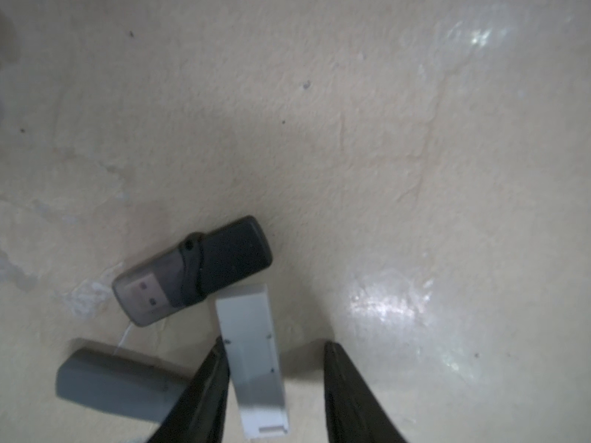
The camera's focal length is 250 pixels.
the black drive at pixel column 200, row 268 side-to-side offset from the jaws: Left: 2.5 centimeters
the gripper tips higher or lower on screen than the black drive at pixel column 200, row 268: Lower
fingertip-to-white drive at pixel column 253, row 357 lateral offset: Left: 0.9 centimeters
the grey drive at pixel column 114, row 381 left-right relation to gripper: Left
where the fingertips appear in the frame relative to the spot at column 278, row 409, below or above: Above
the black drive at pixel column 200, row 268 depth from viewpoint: 7.8 centimeters
